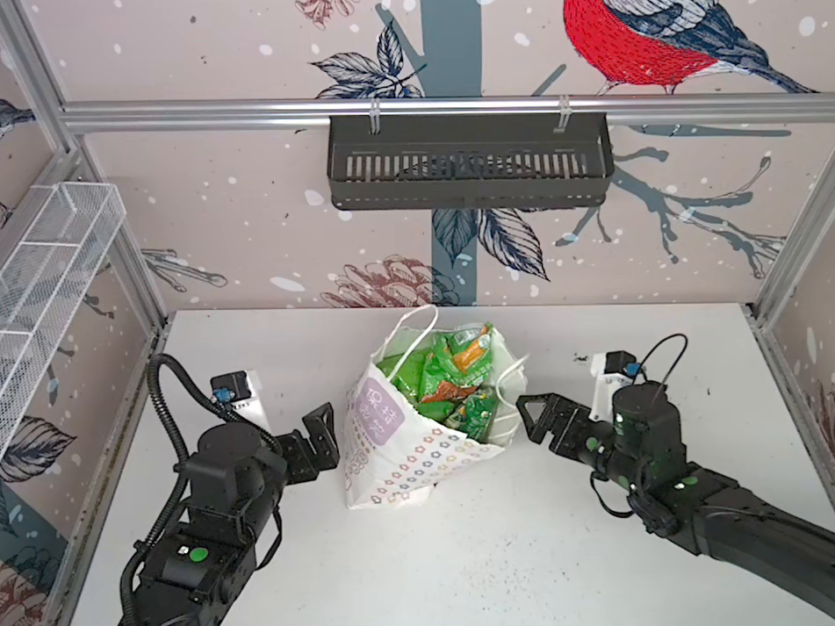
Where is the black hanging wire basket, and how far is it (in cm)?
(419, 162), 107.6 cm
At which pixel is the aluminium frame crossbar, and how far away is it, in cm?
(83, 112), 93.5 cm
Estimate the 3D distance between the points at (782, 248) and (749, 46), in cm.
40.3
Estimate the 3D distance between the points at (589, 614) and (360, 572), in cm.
32.2
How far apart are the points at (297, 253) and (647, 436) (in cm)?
74.6
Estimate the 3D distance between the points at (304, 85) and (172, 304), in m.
0.531
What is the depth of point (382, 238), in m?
1.143
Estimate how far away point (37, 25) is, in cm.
86.2
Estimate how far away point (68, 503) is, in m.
0.994
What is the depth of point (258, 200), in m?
1.082
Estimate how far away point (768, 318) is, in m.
1.250
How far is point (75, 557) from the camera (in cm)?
97.4
